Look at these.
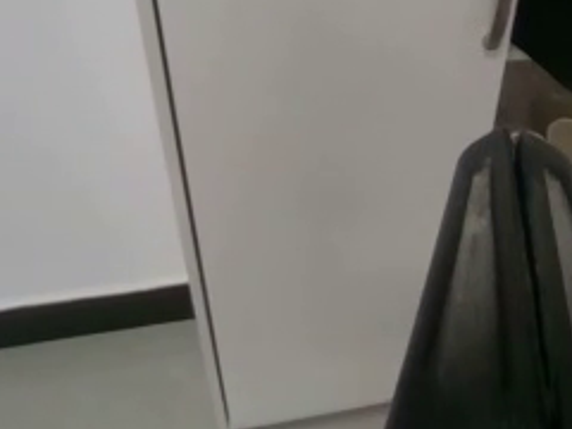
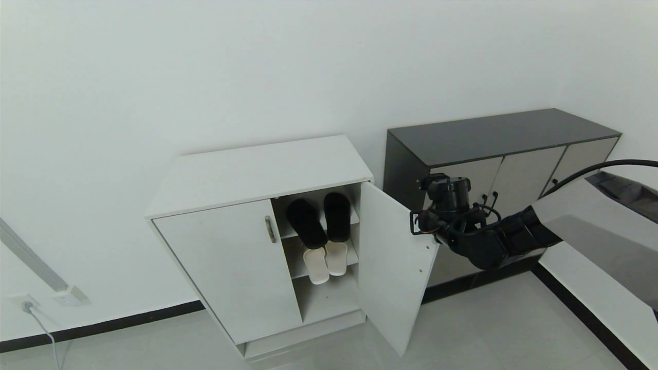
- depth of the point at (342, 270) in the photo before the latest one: 57.5 cm
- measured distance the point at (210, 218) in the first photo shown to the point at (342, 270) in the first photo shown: 11.4 cm
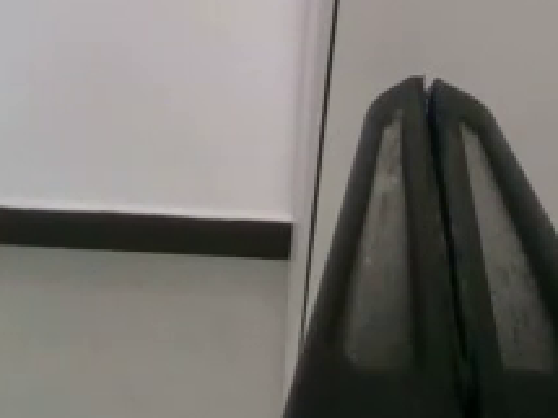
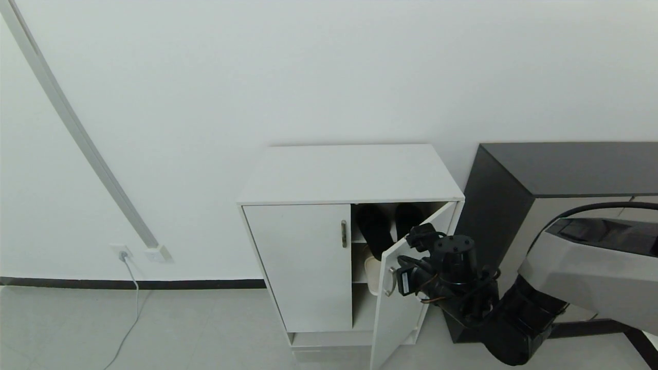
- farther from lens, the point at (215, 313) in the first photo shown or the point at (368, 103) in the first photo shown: the point at (215, 313) in the first photo shown
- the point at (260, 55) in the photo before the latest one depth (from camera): 76.6 cm
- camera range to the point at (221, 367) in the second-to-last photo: 88.1 cm
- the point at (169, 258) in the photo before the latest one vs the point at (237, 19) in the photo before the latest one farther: the point at (169, 258) in the photo before the latest one
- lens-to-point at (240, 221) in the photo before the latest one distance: 92.5 cm
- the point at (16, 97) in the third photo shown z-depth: 81.5 cm
